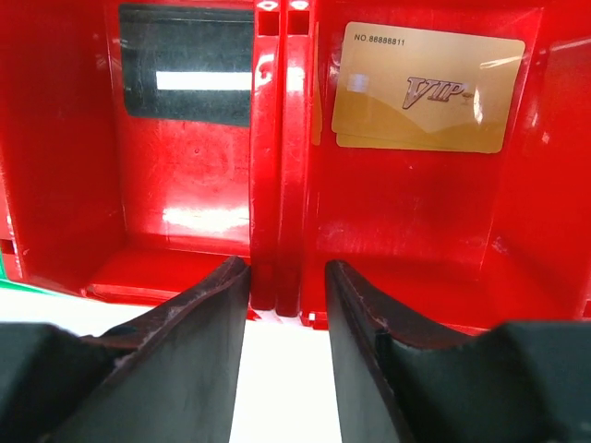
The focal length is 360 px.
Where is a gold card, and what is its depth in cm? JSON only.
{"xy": [419, 89], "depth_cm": 18.7}
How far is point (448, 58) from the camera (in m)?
0.183
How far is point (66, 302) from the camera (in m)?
0.253
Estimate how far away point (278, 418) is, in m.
0.268
